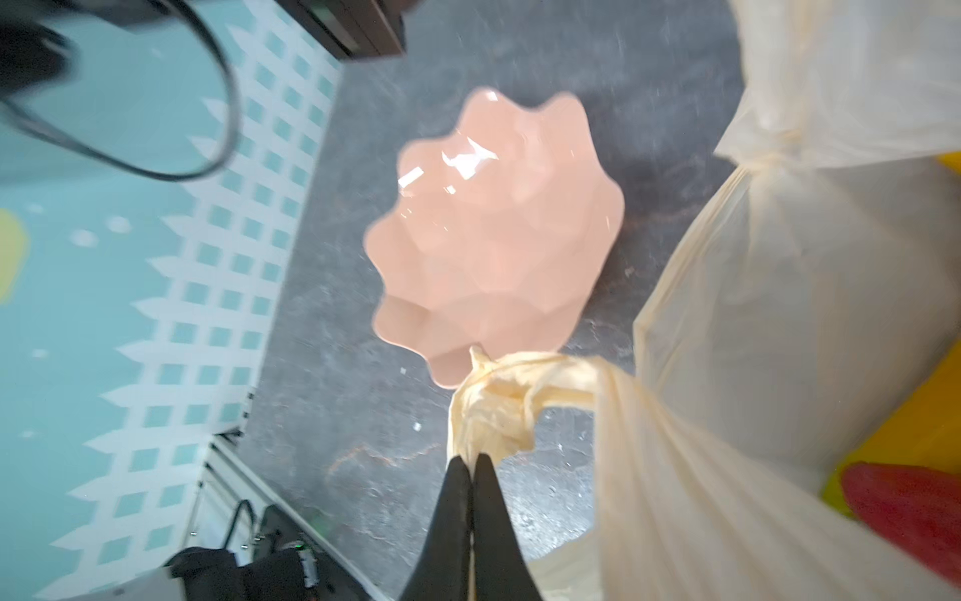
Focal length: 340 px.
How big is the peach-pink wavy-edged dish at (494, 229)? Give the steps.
True span ≈ 24.1 cm
Edge pixels: (429, 369), (552, 98)
Span in pixels = sqrt((552 - 429)^2 + (369 - 98)^2) = 298 px
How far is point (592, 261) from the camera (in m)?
0.25
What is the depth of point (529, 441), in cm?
11.7
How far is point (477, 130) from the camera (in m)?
0.34
